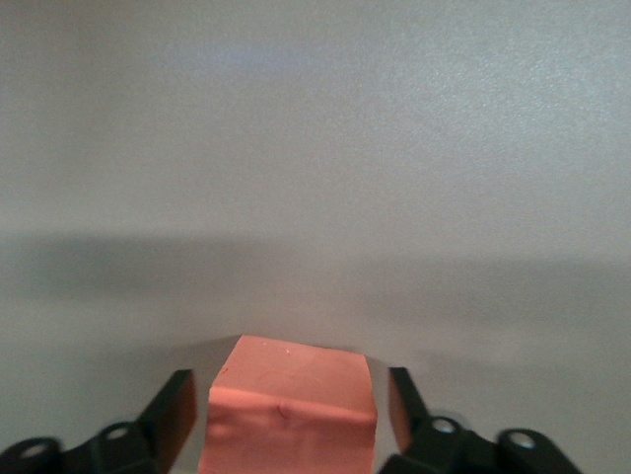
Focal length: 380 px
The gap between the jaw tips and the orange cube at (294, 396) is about 25 millimetres.
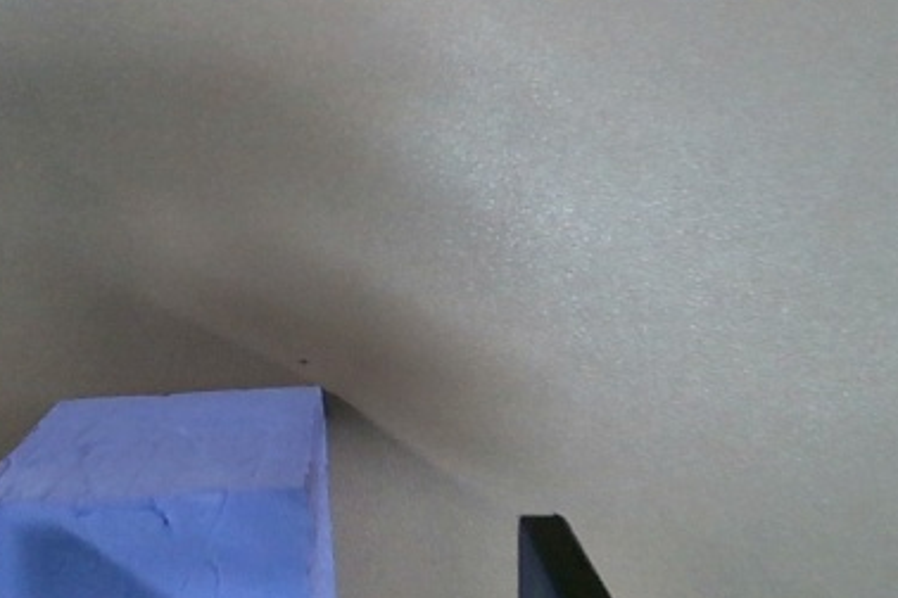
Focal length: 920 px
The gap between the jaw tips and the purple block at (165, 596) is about 19 millimetres.
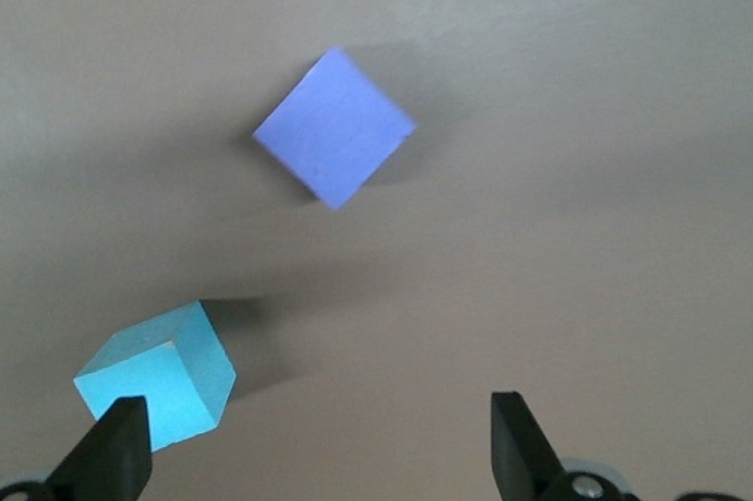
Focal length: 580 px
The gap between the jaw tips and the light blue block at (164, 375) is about 184 millimetres.
